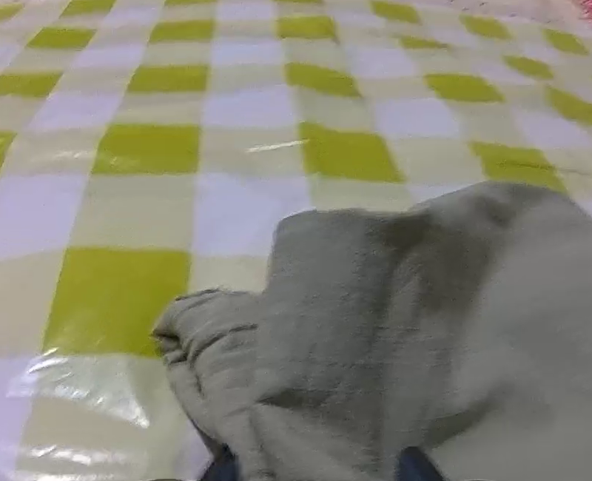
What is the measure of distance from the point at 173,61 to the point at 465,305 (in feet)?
1.023

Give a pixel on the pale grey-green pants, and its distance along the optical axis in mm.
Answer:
(465, 320), 190 mm

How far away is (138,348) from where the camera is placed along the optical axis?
192mm

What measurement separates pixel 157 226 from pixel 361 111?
0.570 feet

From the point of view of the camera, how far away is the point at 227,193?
27.0 centimetres

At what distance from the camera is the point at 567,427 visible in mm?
158

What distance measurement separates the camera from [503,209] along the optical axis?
226 millimetres

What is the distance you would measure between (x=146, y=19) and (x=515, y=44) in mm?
385

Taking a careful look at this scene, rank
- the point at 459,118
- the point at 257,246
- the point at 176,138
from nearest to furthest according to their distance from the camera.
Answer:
1. the point at 257,246
2. the point at 176,138
3. the point at 459,118

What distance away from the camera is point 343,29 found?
0.495 meters

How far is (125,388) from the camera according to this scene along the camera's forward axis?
17.9 cm

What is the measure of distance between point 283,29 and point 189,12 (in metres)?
0.104

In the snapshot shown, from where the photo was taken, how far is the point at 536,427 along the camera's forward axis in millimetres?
160

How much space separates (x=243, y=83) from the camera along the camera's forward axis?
378 millimetres

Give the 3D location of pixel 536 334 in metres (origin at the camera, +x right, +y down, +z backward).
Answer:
(0.087, 0.032, -0.186)

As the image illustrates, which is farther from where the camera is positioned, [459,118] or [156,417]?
[459,118]

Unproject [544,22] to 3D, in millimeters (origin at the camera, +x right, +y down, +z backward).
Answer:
(318, -300, -644)

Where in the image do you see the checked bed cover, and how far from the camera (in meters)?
(169, 149), 0.296 meters
